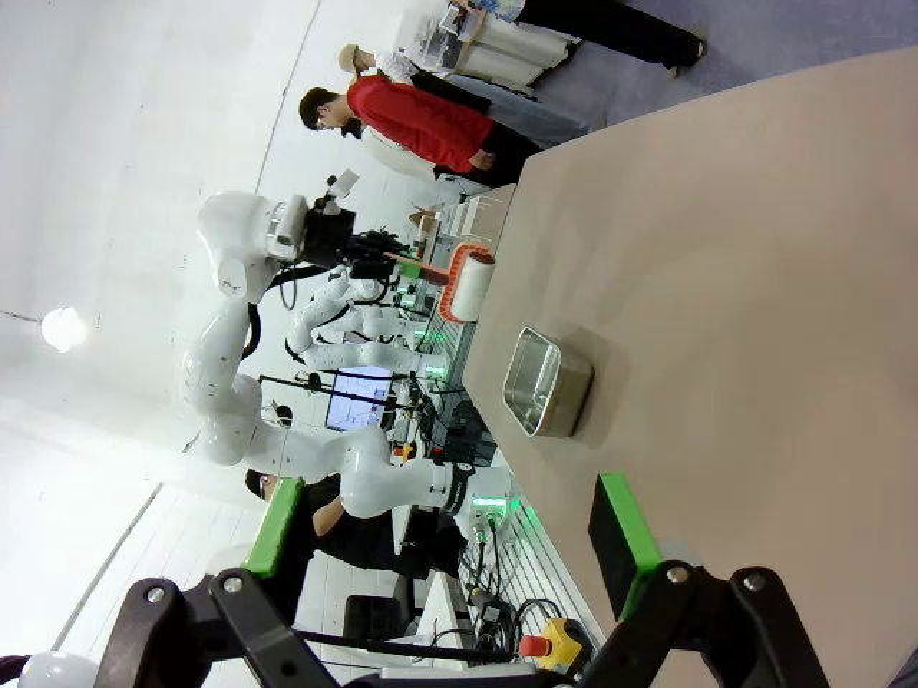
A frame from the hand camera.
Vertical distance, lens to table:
13 inches
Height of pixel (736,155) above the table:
0 inches
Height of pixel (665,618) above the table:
10 inches
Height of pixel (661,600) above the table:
10 inches
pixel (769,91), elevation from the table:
0 inches
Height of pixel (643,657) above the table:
10 inches
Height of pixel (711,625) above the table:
10 inches
